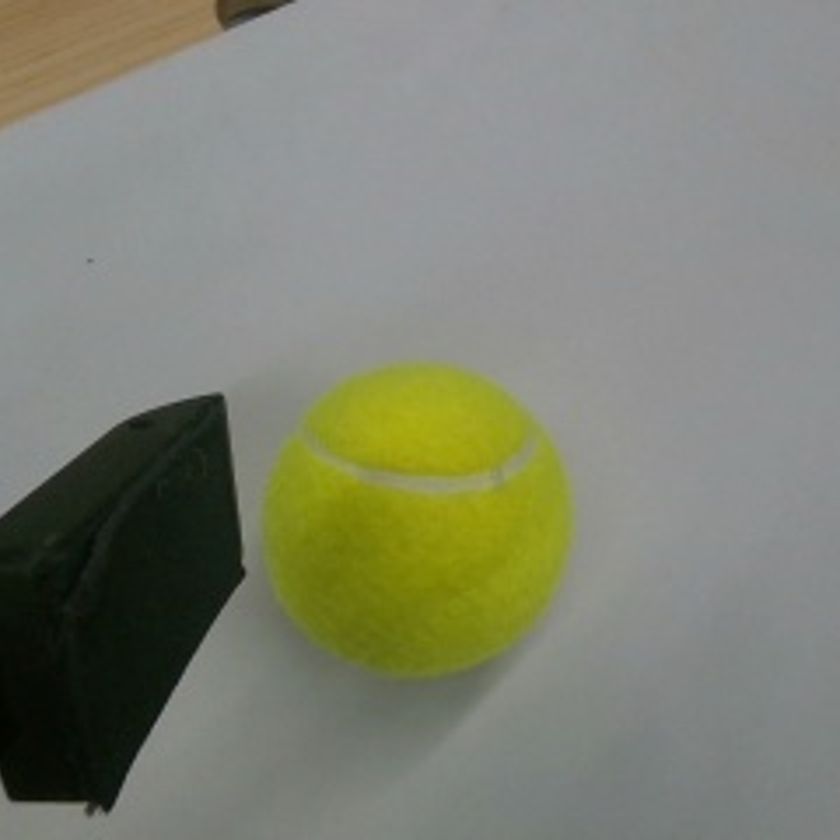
The distance between the lens and the fuzzy yellow-green tennis ball is 136 mm.
Edge to edge, the fuzzy yellow-green tennis ball spans 62 mm.
